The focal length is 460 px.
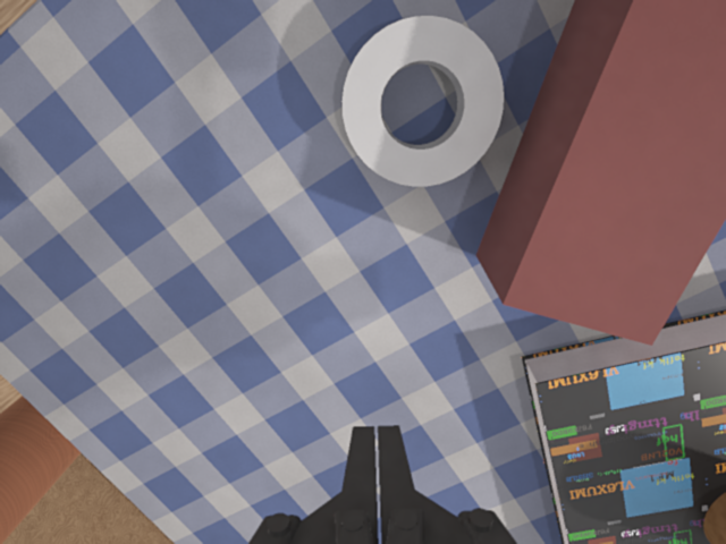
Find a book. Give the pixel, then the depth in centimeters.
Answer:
[634, 433], 21.5 centimeters

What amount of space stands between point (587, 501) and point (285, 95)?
0.243 metres

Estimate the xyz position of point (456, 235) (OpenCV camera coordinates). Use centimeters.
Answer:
(4.3, -1.7, 21.1)

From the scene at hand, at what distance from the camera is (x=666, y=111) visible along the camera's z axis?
13.8 centimetres

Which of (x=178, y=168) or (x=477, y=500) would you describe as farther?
(x=477, y=500)

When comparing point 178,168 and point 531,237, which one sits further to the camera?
point 178,168

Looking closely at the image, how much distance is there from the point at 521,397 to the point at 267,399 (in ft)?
0.445

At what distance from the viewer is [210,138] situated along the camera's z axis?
0.660 ft

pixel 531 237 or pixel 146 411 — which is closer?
pixel 531 237

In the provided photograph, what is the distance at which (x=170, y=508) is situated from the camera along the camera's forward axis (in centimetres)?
28.2

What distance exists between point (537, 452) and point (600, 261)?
143 mm

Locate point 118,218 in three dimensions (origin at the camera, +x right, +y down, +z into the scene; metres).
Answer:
(-0.116, -0.025, 0.216)

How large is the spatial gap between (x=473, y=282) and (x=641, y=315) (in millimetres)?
74

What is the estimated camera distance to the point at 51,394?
0.838ft

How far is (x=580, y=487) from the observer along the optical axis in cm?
22.9

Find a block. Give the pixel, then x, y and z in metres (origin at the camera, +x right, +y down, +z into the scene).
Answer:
(616, 169), at (0.080, -0.032, 0.145)

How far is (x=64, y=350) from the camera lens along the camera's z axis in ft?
0.803

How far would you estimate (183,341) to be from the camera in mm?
239

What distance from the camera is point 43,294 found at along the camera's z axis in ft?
0.765
